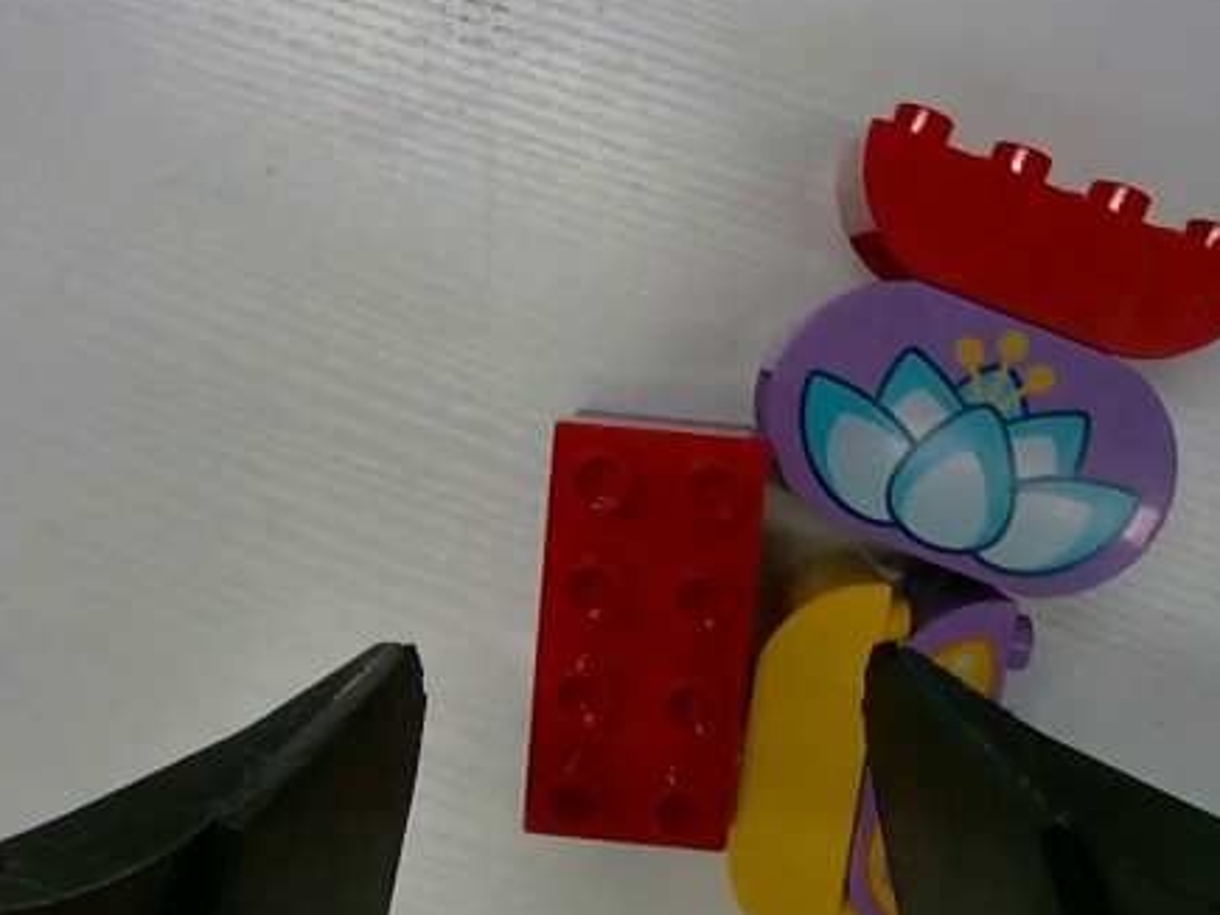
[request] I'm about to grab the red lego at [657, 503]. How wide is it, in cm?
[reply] 3.1 cm
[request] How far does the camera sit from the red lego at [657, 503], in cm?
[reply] 15.9 cm
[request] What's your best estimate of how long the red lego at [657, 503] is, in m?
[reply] 0.063 m
